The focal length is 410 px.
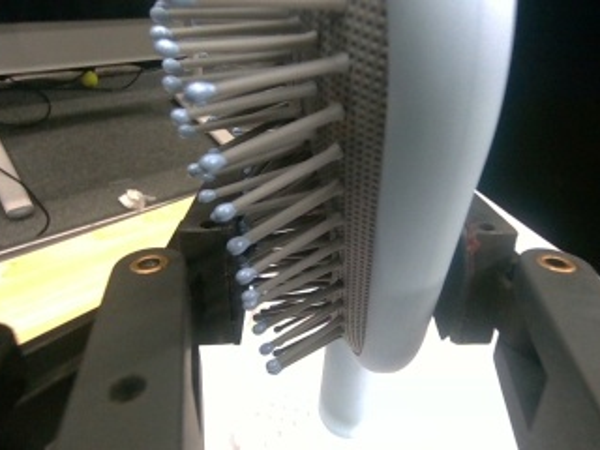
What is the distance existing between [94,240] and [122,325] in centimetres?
35.1

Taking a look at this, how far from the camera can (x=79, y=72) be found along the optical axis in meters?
1.766

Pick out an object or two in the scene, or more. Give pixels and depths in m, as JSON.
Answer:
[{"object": "brush", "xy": [437, 169], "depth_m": 0.060}]

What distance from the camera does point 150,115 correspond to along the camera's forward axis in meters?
1.693

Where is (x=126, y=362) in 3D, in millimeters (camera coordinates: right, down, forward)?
(-24, 19, 57)

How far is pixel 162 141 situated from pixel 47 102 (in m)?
0.500

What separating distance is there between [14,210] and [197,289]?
1356 millimetres

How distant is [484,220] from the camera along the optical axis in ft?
0.281

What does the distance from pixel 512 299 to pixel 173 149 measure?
1.596m

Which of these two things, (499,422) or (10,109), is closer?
(499,422)

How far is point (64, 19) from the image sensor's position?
1329mm

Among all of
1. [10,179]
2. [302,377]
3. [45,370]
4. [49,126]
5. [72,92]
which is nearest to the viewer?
[45,370]

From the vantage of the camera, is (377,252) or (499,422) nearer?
(377,252)

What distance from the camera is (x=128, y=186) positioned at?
137.0 cm

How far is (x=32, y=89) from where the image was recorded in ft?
5.488

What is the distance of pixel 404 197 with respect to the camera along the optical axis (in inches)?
2.54

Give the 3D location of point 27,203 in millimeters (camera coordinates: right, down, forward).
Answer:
(-795, -63, 1198)

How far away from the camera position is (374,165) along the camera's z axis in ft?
0.210
